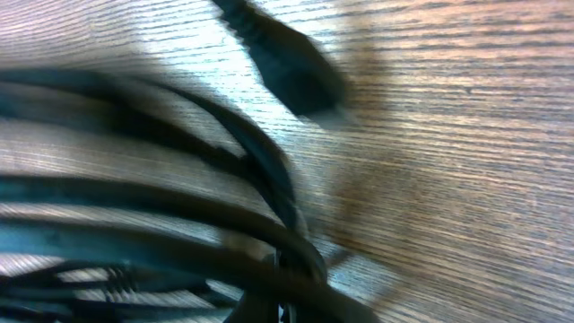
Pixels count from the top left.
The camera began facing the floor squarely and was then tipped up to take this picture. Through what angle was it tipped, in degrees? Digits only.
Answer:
30
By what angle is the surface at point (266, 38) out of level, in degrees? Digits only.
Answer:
1
